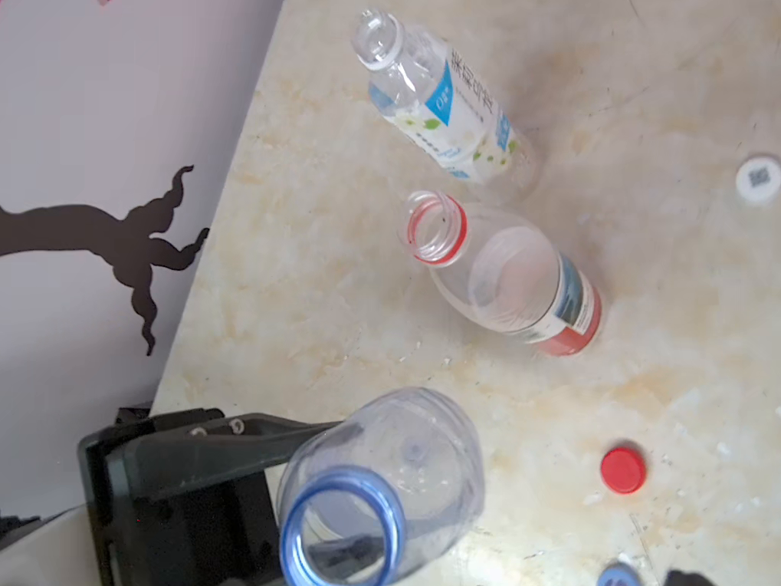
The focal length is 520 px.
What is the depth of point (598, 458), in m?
0.399
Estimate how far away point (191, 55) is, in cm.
67.7
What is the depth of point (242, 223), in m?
0.655
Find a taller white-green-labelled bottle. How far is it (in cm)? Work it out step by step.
Location: (428, 94)
Opposite edges: (413, 140), (472, 72)
Apparent size = √((472 − 413)² + (140 − 72)²) = 90 px
Real size ≈ 5.7 cm
Distance = focal length × real size ÷ apparent size = 520 × 5.7 ÷ 90 = 32.9 cm
